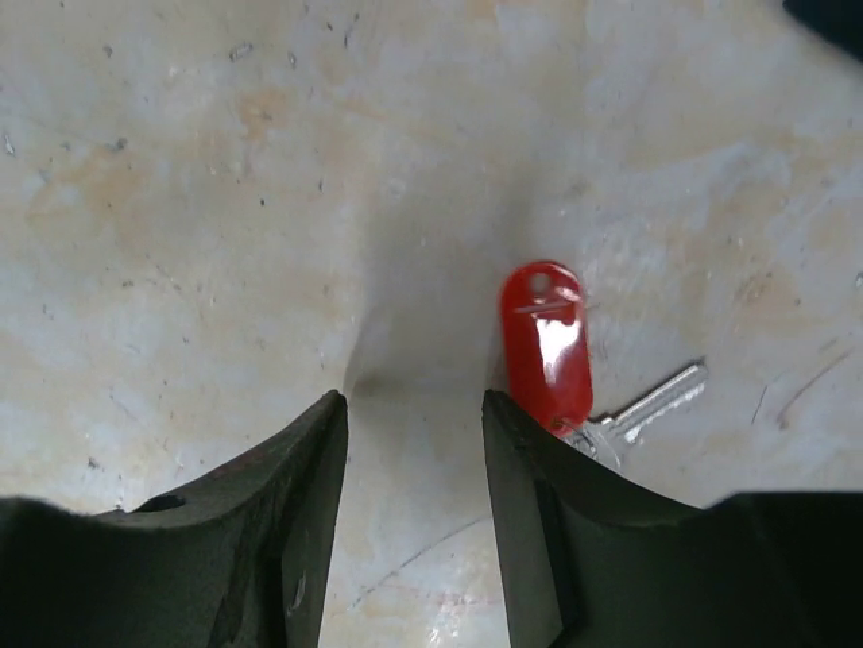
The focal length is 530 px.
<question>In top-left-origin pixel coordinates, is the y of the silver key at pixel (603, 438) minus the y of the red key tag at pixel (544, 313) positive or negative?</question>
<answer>Positive</answer>
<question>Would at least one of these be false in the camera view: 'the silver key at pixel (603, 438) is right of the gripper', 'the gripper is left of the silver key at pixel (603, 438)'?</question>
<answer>No</answer>
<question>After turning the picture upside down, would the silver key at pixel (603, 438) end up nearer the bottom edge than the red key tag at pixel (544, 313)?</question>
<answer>No</answer>
